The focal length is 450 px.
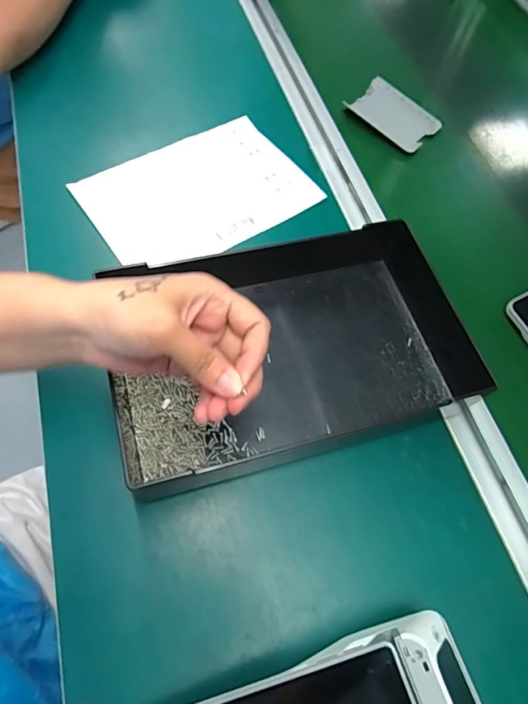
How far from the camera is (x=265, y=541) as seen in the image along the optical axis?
30.5 cm

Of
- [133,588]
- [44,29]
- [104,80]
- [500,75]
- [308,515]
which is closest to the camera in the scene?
[133,588]

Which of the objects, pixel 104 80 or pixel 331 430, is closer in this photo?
pixel 331 430

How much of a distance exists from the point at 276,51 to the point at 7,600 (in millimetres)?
655

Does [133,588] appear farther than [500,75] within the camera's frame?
No

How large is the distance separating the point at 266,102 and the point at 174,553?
53.3 cm

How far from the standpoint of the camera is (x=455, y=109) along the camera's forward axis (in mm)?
1057

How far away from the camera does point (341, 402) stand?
0.34 m

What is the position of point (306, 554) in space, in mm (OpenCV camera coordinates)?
(29, 139, 305)

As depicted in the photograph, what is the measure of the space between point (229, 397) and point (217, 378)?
0.040 feet

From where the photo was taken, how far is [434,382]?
14.13 inches

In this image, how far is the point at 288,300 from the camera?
1.270ft

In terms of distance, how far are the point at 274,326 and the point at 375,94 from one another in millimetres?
361

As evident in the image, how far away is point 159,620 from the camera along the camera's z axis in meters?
0.28

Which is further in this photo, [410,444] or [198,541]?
[410,444]

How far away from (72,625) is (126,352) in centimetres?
17.4

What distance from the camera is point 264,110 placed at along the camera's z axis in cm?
56.9

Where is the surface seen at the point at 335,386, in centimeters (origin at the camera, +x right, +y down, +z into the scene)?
(5.6, 2.7, 34.9)

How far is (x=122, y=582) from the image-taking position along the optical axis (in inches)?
11.19

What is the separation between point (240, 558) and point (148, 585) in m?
0.06

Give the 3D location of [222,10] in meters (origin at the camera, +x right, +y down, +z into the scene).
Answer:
(-0.056, -0.461, 0.602)

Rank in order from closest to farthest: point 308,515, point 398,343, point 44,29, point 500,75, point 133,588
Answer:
1. point 133,588
2. point 308,515
3. point 398,343
4. point 44,29
5. point 500,75

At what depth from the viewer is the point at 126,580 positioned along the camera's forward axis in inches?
11.21
